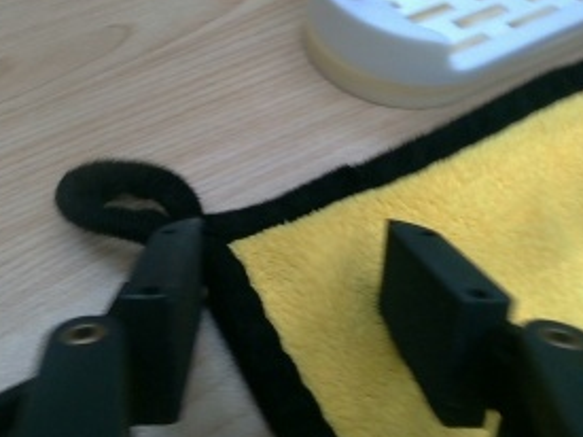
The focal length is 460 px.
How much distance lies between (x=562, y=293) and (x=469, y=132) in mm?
53

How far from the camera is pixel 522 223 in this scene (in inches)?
5.13

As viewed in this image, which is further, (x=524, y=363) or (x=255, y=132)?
(x=255, y=132)

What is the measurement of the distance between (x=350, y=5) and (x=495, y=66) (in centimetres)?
5.0

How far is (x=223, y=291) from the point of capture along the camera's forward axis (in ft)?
0.306

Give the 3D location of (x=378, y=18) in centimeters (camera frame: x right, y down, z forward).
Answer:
(2.4, -5.6, 13.2)

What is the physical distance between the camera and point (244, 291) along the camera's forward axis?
94 mm

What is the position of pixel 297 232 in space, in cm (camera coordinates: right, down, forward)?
(0.1, 0.3, 11.4)

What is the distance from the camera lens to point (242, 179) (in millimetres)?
130

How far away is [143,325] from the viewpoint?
67mm

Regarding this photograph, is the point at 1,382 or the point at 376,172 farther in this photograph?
the point at 376,172

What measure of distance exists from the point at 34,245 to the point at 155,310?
6.5 cm

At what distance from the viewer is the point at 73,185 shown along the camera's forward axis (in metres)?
0.117

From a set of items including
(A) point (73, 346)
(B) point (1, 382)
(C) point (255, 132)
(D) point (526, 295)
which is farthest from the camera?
(C) point (255, 132)

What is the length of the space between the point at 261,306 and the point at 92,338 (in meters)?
0.038

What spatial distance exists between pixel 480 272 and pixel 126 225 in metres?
0.070

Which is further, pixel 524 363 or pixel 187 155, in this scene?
pixel 187 155

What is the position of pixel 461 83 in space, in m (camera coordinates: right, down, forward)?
(0.051, -0.041, 0.146)

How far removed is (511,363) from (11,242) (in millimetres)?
114

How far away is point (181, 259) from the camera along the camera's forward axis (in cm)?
7.7

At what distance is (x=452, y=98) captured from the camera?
5.94 inches

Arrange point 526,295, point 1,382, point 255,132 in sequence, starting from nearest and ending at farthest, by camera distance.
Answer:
point 1,382 → point 526,295 → point 255,132

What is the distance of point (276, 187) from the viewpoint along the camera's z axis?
0.129 meters
